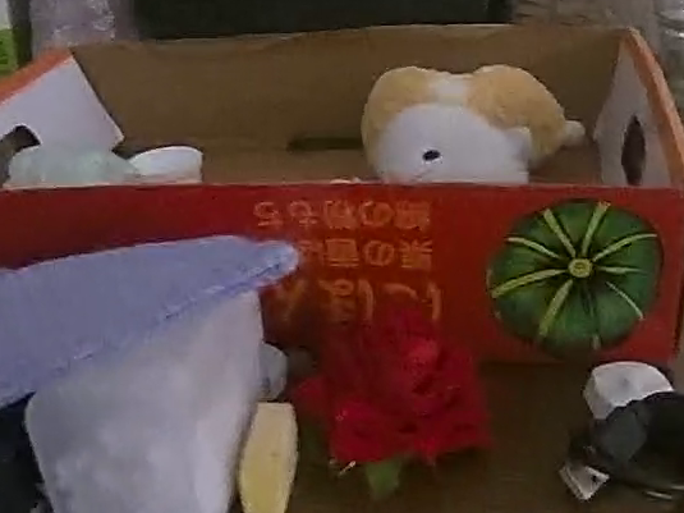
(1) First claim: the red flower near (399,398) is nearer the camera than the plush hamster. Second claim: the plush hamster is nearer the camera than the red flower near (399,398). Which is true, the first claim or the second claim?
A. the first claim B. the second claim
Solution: A
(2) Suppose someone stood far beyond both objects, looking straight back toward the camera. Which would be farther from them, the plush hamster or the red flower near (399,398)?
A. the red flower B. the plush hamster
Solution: A
